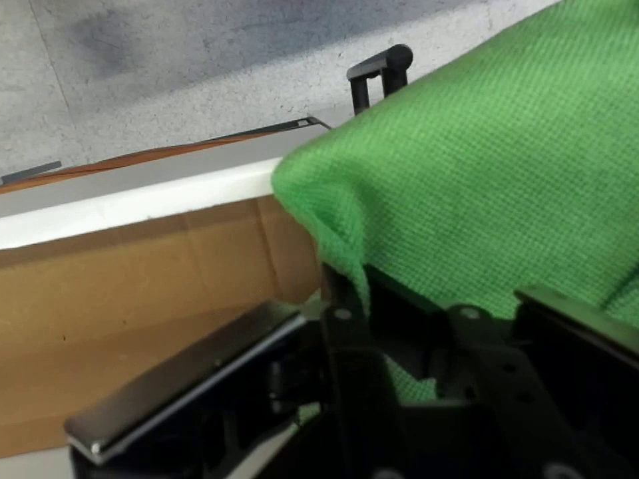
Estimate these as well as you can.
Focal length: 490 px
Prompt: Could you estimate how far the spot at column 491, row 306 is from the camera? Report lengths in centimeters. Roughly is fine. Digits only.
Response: 18

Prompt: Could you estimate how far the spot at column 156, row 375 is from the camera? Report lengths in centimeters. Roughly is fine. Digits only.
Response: 10

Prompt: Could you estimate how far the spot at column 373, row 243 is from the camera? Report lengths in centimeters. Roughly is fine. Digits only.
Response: 17

